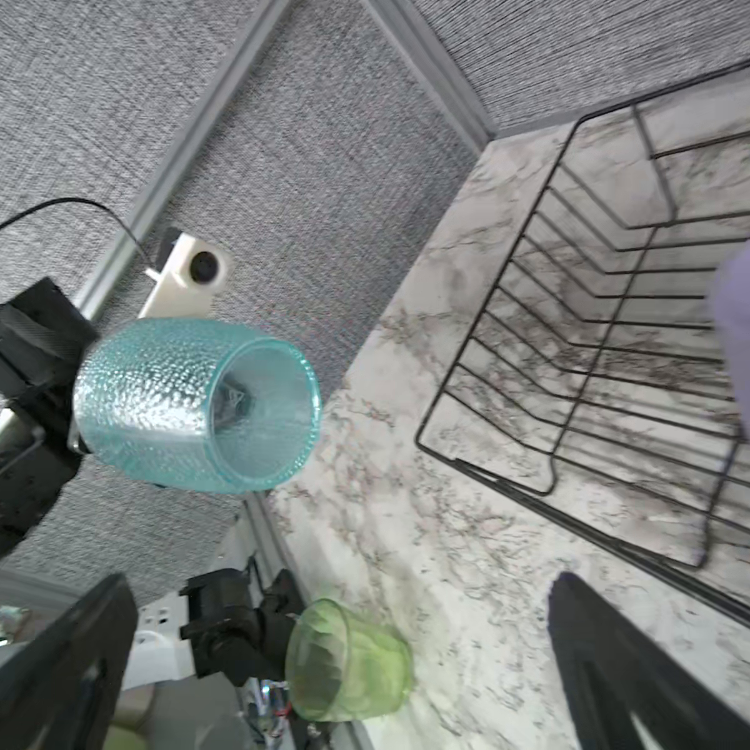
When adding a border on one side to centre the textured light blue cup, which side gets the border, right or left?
left
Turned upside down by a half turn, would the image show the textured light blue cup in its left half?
no
